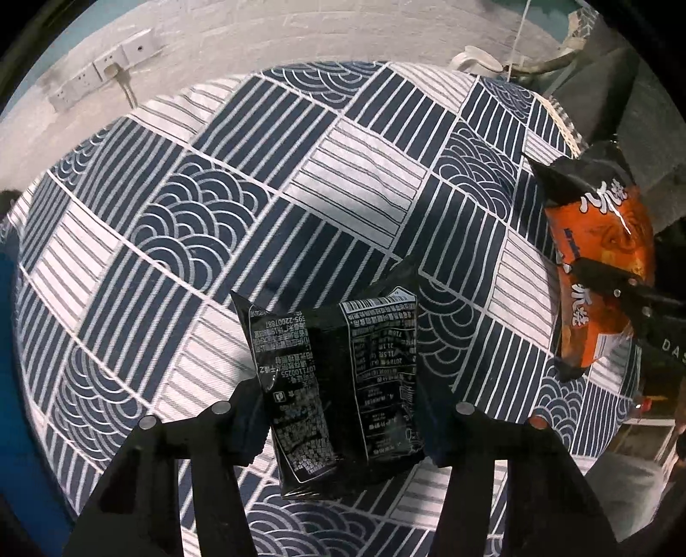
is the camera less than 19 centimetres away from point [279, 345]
Yep
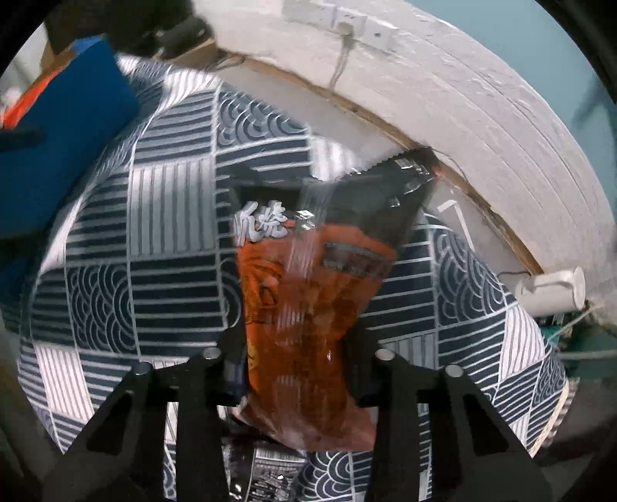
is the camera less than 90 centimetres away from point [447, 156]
Yep
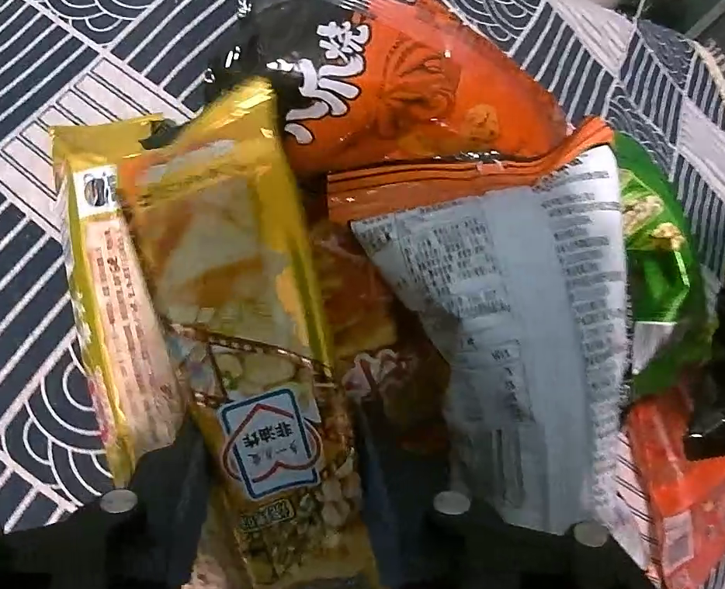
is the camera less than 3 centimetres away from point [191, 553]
Nope
